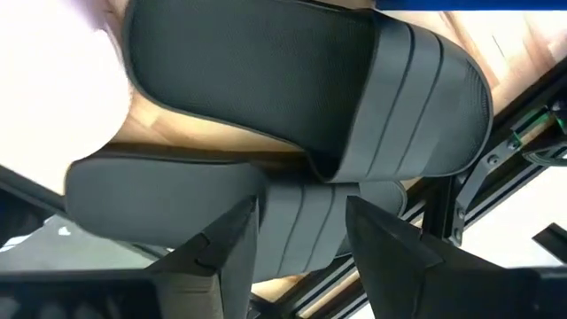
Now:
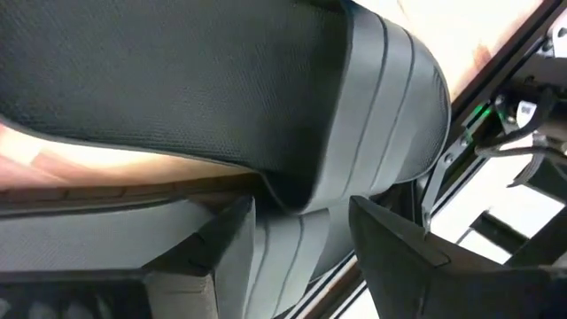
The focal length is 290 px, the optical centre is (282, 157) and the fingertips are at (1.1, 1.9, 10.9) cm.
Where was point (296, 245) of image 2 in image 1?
[328, 209]
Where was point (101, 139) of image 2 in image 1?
[195, 110]
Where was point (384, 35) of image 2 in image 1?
[412, 42]
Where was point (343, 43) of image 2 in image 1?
[372, 49]
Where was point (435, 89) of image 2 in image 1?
[473, 91]
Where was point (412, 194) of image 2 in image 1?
[449, 189]
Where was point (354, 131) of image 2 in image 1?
[378, 119]
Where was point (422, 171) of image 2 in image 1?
[460, 167]
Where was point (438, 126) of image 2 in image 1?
[478, 126]
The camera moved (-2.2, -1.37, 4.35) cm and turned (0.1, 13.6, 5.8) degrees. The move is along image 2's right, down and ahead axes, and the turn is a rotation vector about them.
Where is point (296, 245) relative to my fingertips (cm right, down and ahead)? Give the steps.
Same point in image 1: (328, 209)
Lens distortion: small
Without the rotation = (328, 209) rotated by (-0.1, -13.6, -5.8) degrees = (264, 208)
Parallax in y = 208 − 245 = -37 px
Pixels from centre = 208 − 157 = 51 px
Depth = (focal length × move down − pixels from centre × move ahead) ÷ parallax = (290 × (-1.37) − 51 × 4.35) ÷ (-37) = (-397.3 − 221.85) ÷ (-37) = -619.15 ÷ (-37) = 16.7 cm
Right of the camera = (x − centre x) × depth ÷ focal length = (296 − 282) × 16.7 ÷ 290 = 0.8 cm
Down from the camera = (y − centre y) × depth ÷ focal length = (245 − 157) × 16.7 ÷ 290 = 5.1 cm
From the fingertips = (right, down, depth) − fingertips = (0.8, 5.1, 16.7) − (1.1, 1.9, 10.9) = (-0.3, 3.2, 5.8) cm
Would the fingertips close on that exact spot? no
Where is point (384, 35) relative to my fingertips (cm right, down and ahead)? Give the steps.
Same point in image 1: (412, 42)
Lens distortion: small
Without the rotation = (412, 42) rotated by (-0.1, -13.6, -5.8) degrees = (325, 42)
Parallax in x = 325 − 384 = -59 px
Pixels from centre = 325 − 282 = 43 px
Depth = (focal length × move right − pixels from centre × move ahead) ÷ parallax = (290 × (-2.2) − 43 × 4.35) ÷ (-59) = (-638 − 187.05) ÷ (-59) = -825.05 ÷ (-59) = 14.0 cm
Right of the camera = (x − centre x) × depth ÷ focal length = (384 − 282) × 14.0 ÷ 290 = 4.9 cm
Down from the camera = (y − centre y) × depth ÷ focal length = (35 − 157) × 14.0 ÷ 290 = -5.9 cm
From the fingertips = (right, down, depth) − fingertips = (4.9, -5.9, 14.0) − (1.1, 1.9, 10.9) = (3.8, -7.8, 3.1) cm
Would the fingertips close on that exact spot? no
